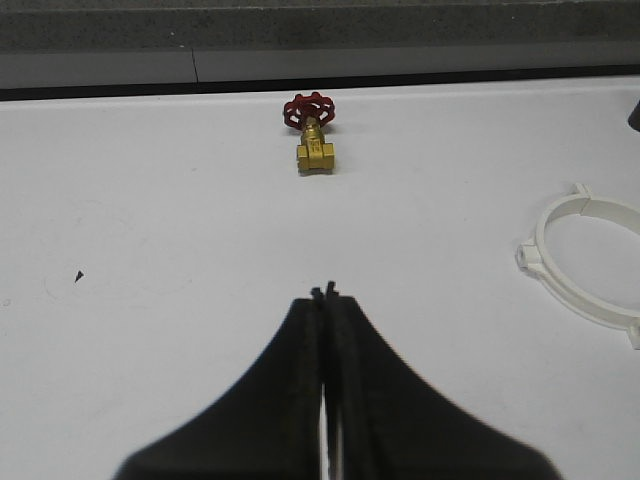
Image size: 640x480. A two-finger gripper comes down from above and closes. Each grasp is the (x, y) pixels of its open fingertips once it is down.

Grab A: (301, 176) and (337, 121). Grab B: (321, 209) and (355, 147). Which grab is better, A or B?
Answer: A

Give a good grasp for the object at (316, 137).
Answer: [[289, 140], [332, 134]]

